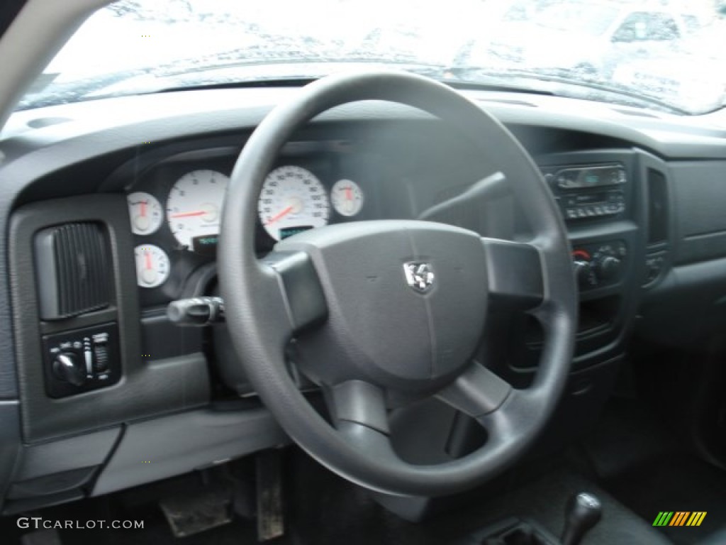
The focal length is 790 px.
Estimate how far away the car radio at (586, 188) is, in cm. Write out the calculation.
Opposite edges: (547, 180), (627, 180)
True size ≈ 18.3 cm
Size in pixels = 627 − 547 = 80 px
Distance = focal length × true size ÷ size in pixels = 790 × 18.3 ÷ 80 = 180.7 cm
